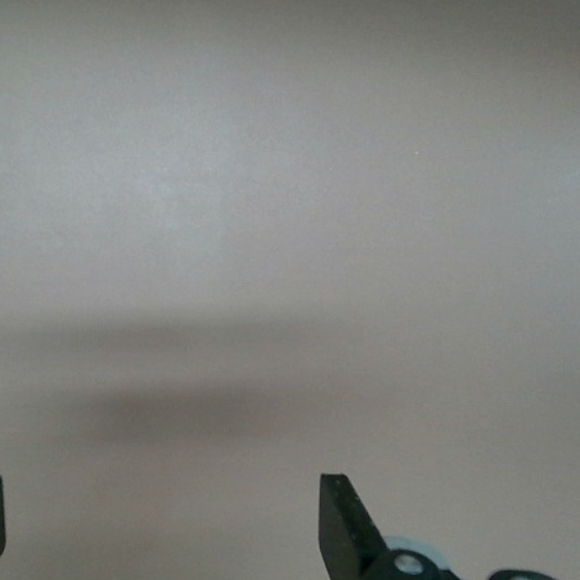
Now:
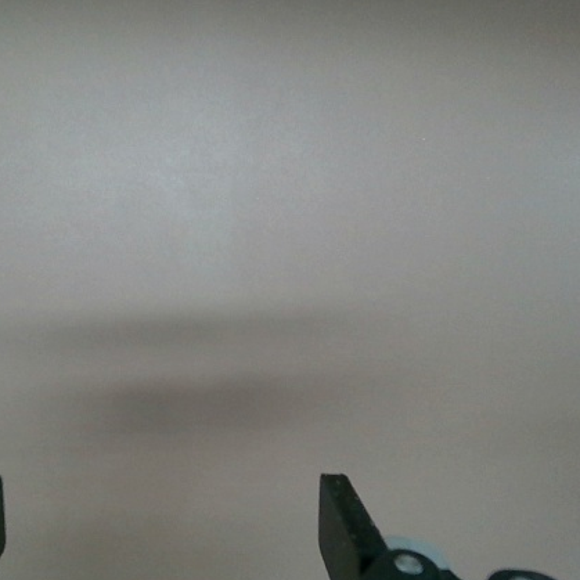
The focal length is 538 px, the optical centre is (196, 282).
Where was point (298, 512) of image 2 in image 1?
[283, 531]
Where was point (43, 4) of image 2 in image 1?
[30, 4]
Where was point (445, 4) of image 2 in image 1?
[439, 18]
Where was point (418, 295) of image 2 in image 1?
[408, 311]
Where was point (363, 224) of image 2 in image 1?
[354, 238]
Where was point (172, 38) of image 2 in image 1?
[163, 42]
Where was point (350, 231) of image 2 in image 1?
[341, 245]
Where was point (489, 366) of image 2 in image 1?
[478, 383]
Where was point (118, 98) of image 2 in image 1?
[106, 103]
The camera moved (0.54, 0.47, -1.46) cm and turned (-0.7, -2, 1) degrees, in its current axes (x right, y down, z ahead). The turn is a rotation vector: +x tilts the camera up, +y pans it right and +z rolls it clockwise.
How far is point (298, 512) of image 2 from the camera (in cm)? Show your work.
Same point in image 1: (283, 531)
Lens distortion: small
With the camera's turn undone = (283, 531) rotated by (0.7, 2, -1) degrees = (306, 523)
Parallax in y = 523 - 512 = 11 px
Pixels from centre = 523 - 282 = 241 px
Depth = (focal length * move down - pixels from centre * move ahead) / parallax = (538 * 0.47 - 241 * (-1.46)) / 11 = (252.86 - (-351.86)) / 11 = 604.72 / 11 = 55.0 cm
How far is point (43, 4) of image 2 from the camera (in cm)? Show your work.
Same point in image 1: (30, 4)
Lens distortion: small
With the camera's turn undone = (30, 4) rotated by (0.7, 2, -1) degrees = (45, 1)
Parallax in y = 1 - 4 = -3 px, too small to triangulate
Depth ≈ 47.8 cm
